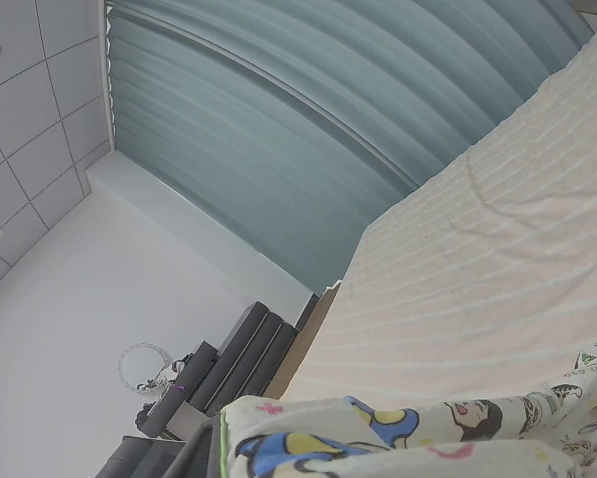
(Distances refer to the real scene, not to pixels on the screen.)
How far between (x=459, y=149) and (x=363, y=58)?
0.67 m

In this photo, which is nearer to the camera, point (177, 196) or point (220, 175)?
point (220, 175)

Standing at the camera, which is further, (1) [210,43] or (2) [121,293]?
(2) [121,293]

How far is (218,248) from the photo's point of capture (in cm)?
269.7

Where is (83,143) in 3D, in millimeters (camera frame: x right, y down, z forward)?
(-2094, -1064, 2137)

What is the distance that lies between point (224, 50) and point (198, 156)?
99.4 centimetres

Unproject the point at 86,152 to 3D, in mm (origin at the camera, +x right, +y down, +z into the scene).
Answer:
(-2152, -1006, 2249)

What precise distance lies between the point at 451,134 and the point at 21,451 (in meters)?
4.20

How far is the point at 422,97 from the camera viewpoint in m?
1.32

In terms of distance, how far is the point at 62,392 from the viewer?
1.65 meters

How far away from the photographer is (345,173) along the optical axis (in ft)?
6.03

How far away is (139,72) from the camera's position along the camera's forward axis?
1.81 meters

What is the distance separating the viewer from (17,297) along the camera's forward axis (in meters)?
1.78

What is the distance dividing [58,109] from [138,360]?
246.3 cm

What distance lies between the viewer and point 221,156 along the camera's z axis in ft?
7.13

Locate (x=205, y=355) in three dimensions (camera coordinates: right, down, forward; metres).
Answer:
(-0.793, 1.032, 2.153)

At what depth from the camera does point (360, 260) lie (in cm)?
147.9

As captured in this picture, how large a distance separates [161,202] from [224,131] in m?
1.19

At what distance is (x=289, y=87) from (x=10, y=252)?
119.20 inches

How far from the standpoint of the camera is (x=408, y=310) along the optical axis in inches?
32.33

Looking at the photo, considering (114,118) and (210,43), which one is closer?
(210,43)
